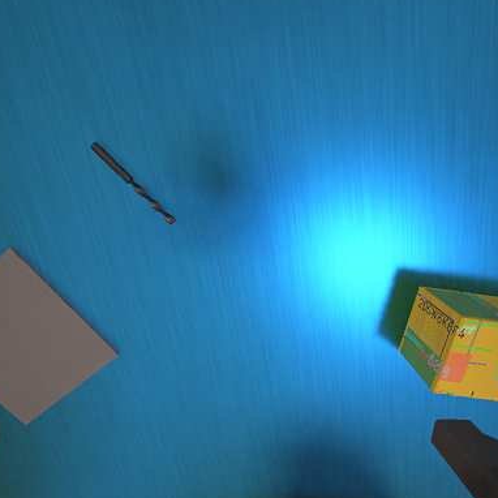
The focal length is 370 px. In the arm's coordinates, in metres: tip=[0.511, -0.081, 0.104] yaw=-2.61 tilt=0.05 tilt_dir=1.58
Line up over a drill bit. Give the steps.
Drill bit: pixel (129, 180)
Spot straight below the gripper: (227, 263)
Error right in the image ~ -0.054 m
Error up in the image ~ 0.047 m
Image right, in the arm's axes = (cos(yaw), sin(yaw)) = (cos(-2.61), sin(-2.61)) = (-0.862, -0.507)
Image up, in the arm's axes = (-sin(yaw), cos(yaw)) = (0.507, -0.862)
Move = error right * image right + error up * image up = -0.054 * (-0.862, -0.507) + 0.047 * (0.507, -0.862) = (0.070, -0.013) m
Target = tip + move = (0.511, -0.081) + (0.070, -0.013) = (0.581, -0.094) m
Distance to move = sqrt(0.070**2 + (-0.013)**2) = 0.071 m
Lined up before the move (within 0.02 m)? 0.071 >= 0.02, so no
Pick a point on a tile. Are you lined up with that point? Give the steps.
Tile: pixel (18, 338)
Spot straight below the gripper: (227, 263)
Error right in the image ~ -0.133 m
Error up in the image ~ -0.054 m
Image right, in the arm's axes = (cos(yaw), sin(yaw)) = (cos(-2.61), sin(-2.61)) = (-0.862, -0.507)
Image up, in the arm's axes = (-sin(yaw), cos(yaw)) = (0.507, -0.862)
Move = error right * image right + error up * image up = -0.133 * (-0.862, -0.507) + (-0.054) * (0.507, -0.862) = (0.087, 0.114) m
Target = tip + move = (0.511, -0.081) + (0.087, 0.114) = (0.598, 0.033) m
Distance to move = sqrt(0.087**2 + 0.114**2) = 0.143 m
Lined up (within 0.02 m)? 0.143 >= 0.02, so no
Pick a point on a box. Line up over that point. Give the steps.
Box: pixel (496, 348)
Spot straight below the gripper: (227, 263)
Error right in the image ~ 0.138 m
Error up in the image ~ -0.027 m
Image right, in the arm's axes = (cos(yaw), sin(yaw)) = (cos(-2.61), sin(-2.61)) = (-0.862, -0.507)
Image up, in the arm's axes = (-sin(yaw), cos(yaw)) = (0.507, -0.862)
Move = error right * image right + error up * image up = 0.138 * (-0.862, -0.507) + (-0.027) * (0.507, -0.862) = (-0.133, -0.047) m
Target = tip + move = (0.511, -0.081) + (-0.133, -0.047) = (0.378, -0.128) m
Distance to move = sqrt((-0.133)**2 + (-0.047)**2) = 0.141 m
Lined up before the move (within 0.02 m)? 0.141 >= 0.02, so no
